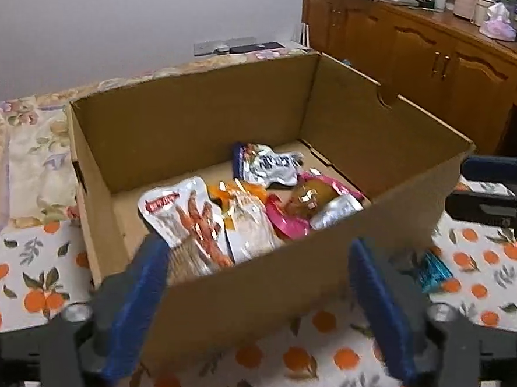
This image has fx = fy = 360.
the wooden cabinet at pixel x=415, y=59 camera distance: 1.57 m
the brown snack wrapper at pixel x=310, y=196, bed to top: 0.04 m
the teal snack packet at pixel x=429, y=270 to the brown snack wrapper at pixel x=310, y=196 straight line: 0.14 m
